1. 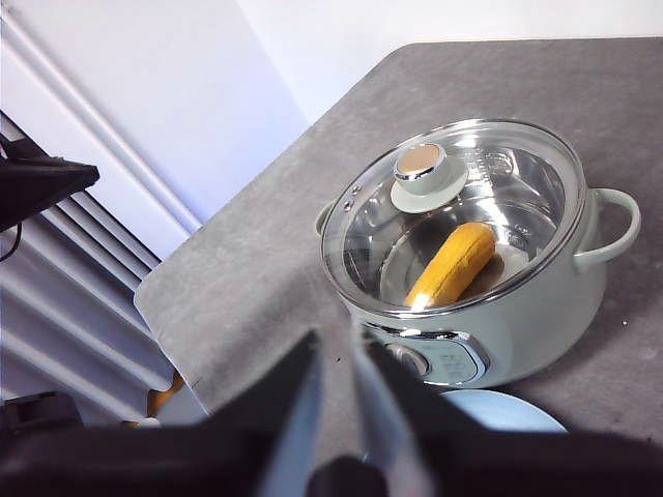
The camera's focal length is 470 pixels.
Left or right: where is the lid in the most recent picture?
right
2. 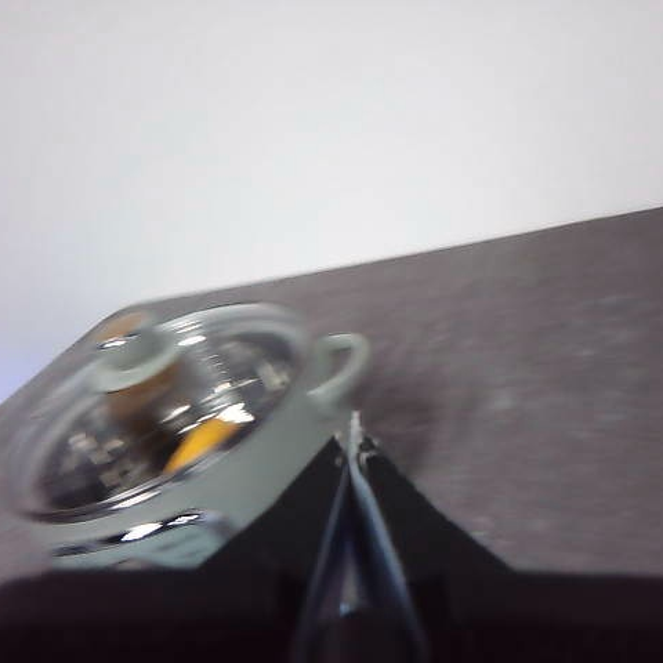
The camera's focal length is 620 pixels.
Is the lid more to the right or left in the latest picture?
left
